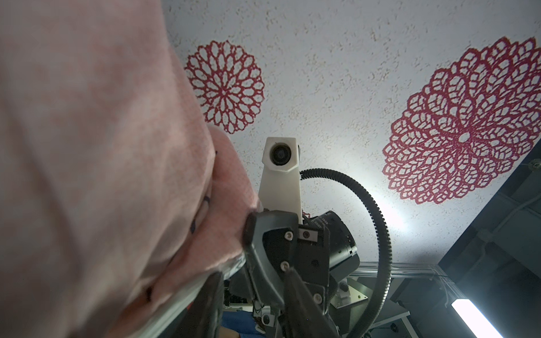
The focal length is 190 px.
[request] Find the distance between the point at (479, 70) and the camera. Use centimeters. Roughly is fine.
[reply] 44 cm
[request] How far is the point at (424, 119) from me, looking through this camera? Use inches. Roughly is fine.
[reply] 19 in
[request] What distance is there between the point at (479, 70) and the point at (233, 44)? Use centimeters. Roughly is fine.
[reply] 53 cm
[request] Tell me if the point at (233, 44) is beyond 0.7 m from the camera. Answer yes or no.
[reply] No
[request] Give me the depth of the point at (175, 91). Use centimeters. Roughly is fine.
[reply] 7 cm
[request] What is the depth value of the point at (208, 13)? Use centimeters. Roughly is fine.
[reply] 34 cm
